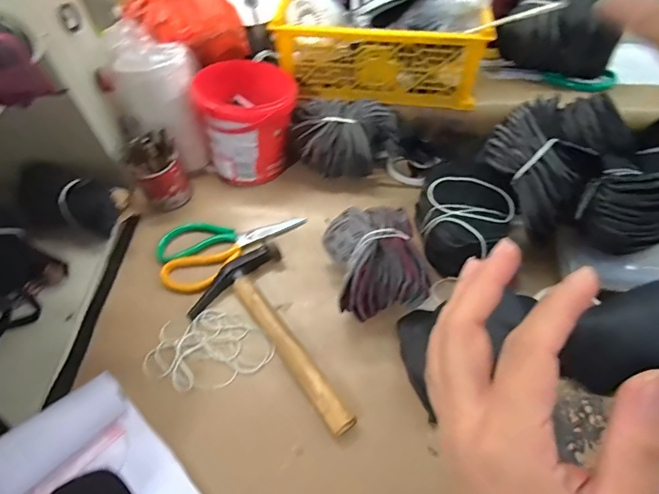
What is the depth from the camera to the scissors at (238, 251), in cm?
55.8
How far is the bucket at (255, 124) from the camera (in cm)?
59.9
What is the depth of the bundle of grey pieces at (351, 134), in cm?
58.7
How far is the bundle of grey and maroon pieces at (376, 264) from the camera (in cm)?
47.6
